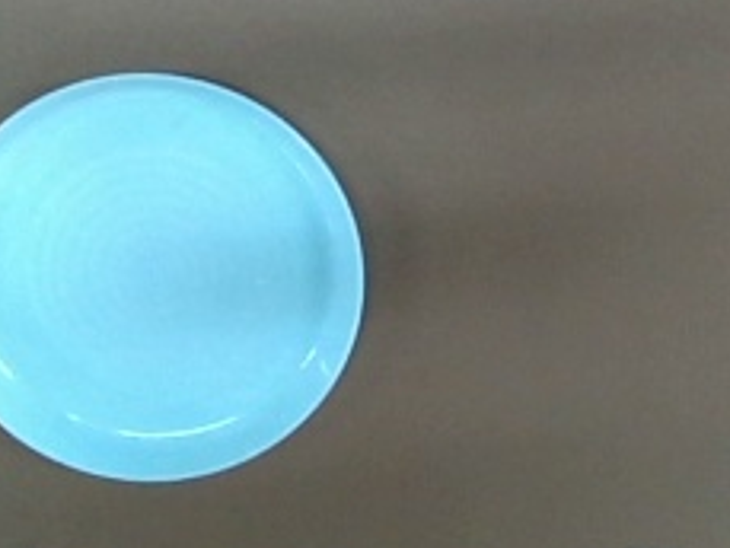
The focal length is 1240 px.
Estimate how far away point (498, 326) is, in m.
0.56
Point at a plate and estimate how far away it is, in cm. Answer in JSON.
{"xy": [145, 256], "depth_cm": 54.5}
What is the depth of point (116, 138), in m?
0.53
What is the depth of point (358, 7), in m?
0.53
